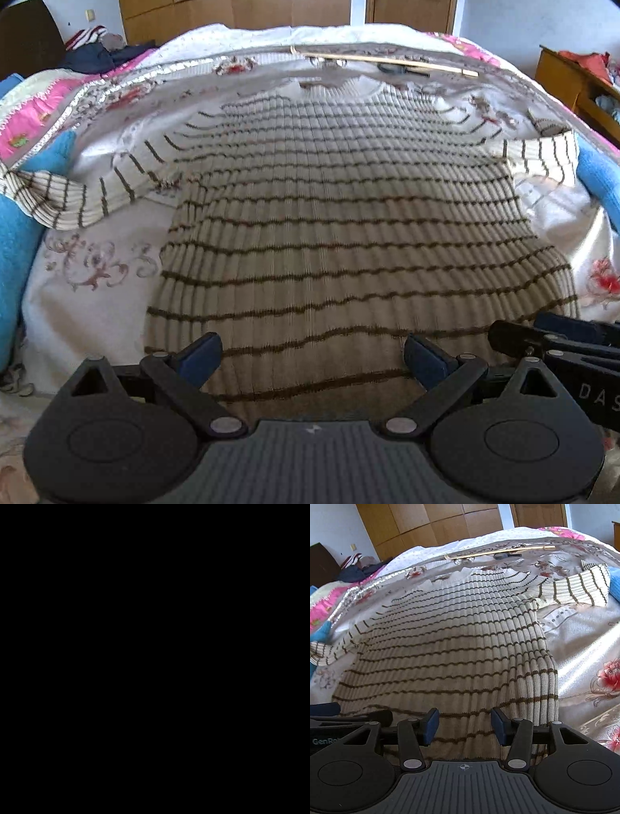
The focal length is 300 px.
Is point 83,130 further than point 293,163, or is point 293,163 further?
point 83,130

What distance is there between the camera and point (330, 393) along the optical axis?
0.446 ft

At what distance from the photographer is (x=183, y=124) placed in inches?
14.12

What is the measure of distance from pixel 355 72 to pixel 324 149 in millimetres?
386

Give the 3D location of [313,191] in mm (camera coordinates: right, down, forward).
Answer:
(3, -53, 258)

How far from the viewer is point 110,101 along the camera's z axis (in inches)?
21.04

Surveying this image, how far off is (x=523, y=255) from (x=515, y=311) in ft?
0.21

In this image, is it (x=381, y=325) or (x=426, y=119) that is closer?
(x=381, y=325)

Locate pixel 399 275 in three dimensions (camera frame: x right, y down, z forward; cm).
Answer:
(6.1, 1.6, 19.9)

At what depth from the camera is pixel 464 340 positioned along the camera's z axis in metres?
0.17

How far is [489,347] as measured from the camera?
0.16 m

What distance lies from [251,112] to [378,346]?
342 mm

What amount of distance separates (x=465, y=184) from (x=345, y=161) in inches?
5.08

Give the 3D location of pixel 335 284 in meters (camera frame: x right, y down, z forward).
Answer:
(0.017, 0.021, 0.193)

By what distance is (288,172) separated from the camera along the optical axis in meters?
0.27

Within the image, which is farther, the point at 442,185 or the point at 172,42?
the point at 172,42

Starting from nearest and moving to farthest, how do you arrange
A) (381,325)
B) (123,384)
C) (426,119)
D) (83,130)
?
(123,384)
(381,325)
(426,119)
(83,130)

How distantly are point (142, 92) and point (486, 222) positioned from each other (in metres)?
0.71

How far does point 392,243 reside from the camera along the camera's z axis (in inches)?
8.64

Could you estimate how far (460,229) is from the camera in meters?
0.24

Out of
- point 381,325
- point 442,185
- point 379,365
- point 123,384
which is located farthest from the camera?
point 442,185

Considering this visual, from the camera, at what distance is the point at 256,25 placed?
1.65m

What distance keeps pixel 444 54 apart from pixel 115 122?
34.77 inches
